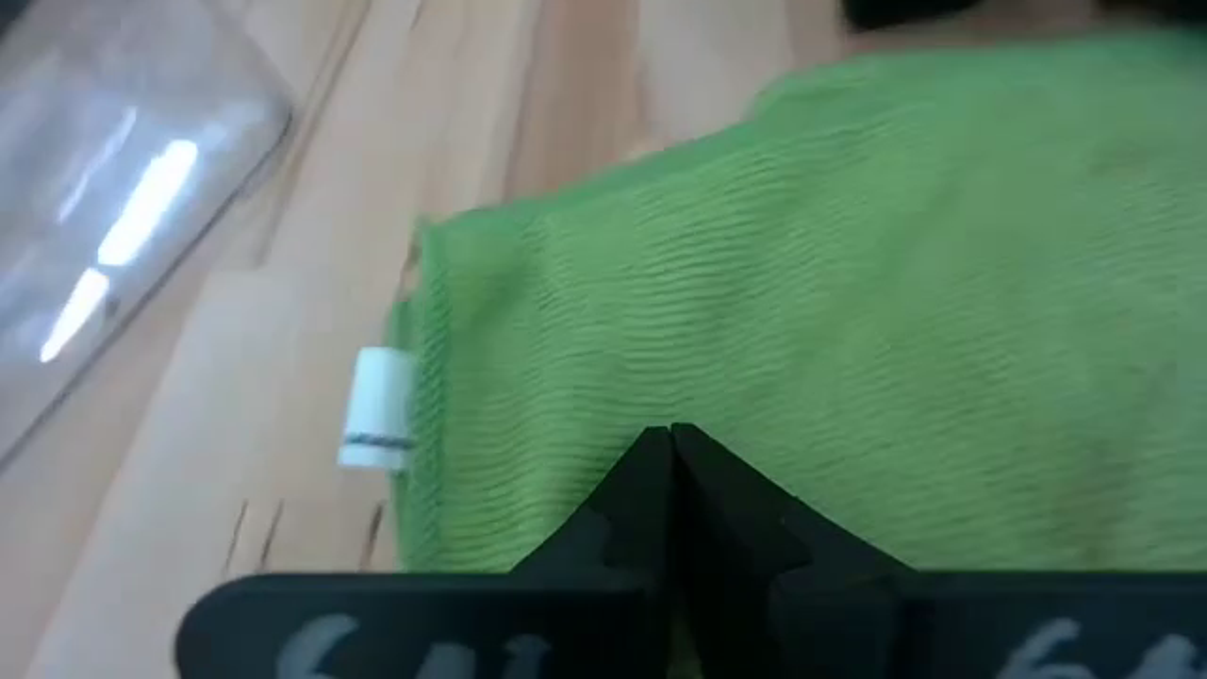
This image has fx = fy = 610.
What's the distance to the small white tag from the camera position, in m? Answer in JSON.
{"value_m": 0.125}
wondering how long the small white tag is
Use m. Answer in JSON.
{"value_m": 0.025}
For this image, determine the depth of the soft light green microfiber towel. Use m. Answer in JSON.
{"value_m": 0.118}
